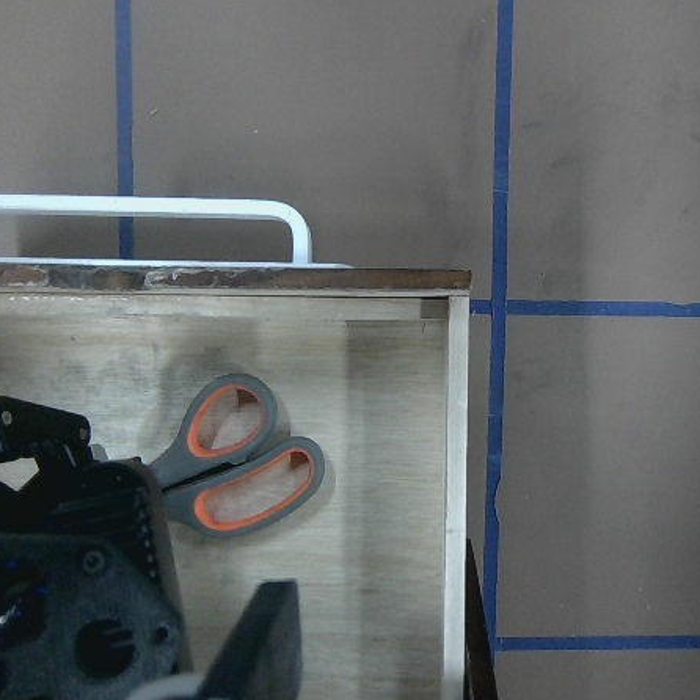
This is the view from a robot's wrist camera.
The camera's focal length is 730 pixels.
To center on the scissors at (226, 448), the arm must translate left.
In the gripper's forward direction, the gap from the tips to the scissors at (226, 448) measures 0.206 m.
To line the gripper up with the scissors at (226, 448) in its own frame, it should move 0.133 m left and 0.026 m down.
